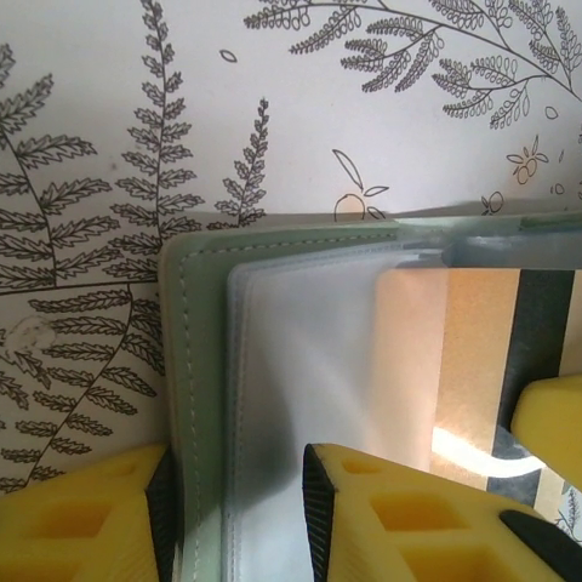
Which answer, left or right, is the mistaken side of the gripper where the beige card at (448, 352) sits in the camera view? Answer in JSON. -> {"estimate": "left"}
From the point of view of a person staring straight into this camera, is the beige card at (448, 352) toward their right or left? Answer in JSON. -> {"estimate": "left"}
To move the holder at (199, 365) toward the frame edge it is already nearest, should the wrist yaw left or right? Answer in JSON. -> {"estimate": "right"}
